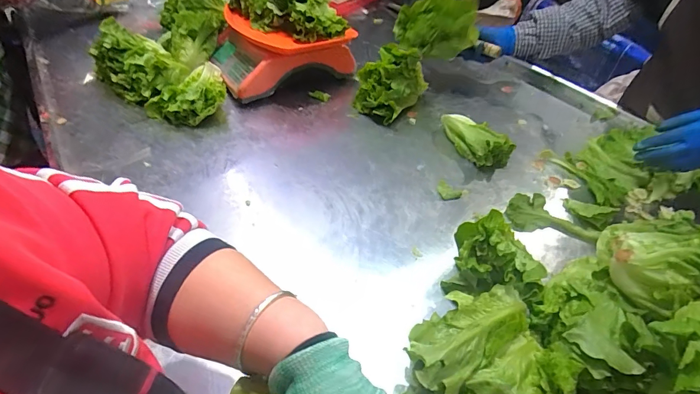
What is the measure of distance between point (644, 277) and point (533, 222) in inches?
9.23

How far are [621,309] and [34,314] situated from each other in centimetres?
51.9

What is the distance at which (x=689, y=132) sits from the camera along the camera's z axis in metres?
0.654

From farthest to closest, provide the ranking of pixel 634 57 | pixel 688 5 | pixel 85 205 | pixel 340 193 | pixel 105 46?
pixel 634 57 > pixel 105 46 > pixel 688 5 > pixel 340 193 > pixel 85 205

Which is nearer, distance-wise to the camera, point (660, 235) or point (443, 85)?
point (660, 235)

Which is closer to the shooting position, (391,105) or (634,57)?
(391,105)

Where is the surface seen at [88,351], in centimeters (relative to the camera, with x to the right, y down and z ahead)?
(-12.6, 7.4, 19.6)

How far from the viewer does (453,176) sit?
2.434ft

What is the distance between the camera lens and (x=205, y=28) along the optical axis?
37.20 inches

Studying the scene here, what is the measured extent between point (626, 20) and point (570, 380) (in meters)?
0.859

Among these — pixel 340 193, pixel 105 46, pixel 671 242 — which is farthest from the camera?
pixel 105 46

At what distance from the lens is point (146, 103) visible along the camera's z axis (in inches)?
32.93

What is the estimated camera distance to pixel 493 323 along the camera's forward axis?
0.446 meters

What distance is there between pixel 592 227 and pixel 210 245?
1.973ft

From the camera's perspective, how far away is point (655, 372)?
40.1 centimetres

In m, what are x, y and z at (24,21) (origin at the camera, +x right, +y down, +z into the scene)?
(-0.867, -0.468, 1.079)

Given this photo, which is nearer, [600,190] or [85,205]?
[85,205]

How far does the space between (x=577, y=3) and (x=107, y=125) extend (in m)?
1.051

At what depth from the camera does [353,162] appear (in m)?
0.762

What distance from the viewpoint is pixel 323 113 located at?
0.896 metres

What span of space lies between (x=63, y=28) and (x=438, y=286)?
1.252 metres

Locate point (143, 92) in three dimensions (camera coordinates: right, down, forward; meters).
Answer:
(-0.429, -0.217, 0.842)

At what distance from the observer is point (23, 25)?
3.568ft
